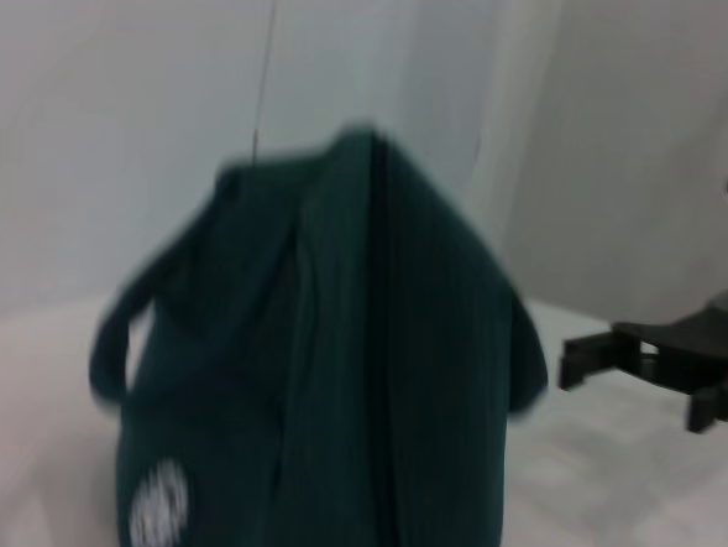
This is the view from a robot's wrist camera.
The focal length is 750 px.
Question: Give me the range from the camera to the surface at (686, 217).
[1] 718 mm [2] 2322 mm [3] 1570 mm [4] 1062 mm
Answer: 3

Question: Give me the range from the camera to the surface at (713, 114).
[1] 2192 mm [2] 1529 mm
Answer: 2

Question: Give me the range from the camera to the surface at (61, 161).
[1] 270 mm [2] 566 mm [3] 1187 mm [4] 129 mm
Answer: 2

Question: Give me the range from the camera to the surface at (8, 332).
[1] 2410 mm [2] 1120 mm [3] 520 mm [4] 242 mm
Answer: 3

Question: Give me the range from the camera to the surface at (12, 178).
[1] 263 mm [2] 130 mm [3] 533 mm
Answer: 3

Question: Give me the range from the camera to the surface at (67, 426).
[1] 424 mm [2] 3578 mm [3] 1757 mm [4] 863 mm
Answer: 1

